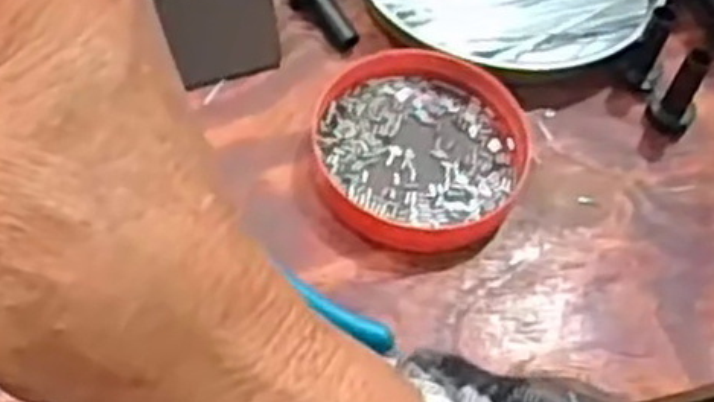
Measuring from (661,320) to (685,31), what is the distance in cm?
14.7

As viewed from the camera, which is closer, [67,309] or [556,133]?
[67,309]

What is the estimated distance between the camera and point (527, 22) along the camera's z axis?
0.48 meters

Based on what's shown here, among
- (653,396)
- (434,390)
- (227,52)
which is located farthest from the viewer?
(227,52)

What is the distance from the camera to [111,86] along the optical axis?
17.3 cm

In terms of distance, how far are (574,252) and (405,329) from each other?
0.253 ft

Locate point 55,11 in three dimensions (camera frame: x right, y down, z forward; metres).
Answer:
(-0.047, -0.030, 0.171)

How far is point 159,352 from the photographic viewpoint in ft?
0.57

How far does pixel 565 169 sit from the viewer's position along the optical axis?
17.41 inches

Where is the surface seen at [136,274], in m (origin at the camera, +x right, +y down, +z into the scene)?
(-0.034, 0.011, 0.168)

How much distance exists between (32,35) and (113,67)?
1.3cm

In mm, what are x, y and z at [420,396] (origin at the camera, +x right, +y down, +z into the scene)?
(12, 37, 211)

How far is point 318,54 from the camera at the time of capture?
1.495 feet

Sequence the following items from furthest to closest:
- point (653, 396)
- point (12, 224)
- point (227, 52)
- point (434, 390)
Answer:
point (227, 52) → point (653, 396) → point (434, 390) → point (12, 224)

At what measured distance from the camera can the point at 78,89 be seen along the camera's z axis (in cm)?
17.0

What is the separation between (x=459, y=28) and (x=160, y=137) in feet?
1.01

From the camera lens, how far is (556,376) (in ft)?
1.29

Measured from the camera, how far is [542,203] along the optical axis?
43.2cm

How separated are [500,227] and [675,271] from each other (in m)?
0.07

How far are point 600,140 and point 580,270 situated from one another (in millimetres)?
62

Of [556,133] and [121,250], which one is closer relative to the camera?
[121,250]

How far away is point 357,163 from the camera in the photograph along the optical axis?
424 mm

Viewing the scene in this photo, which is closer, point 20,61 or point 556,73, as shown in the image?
point 20,61
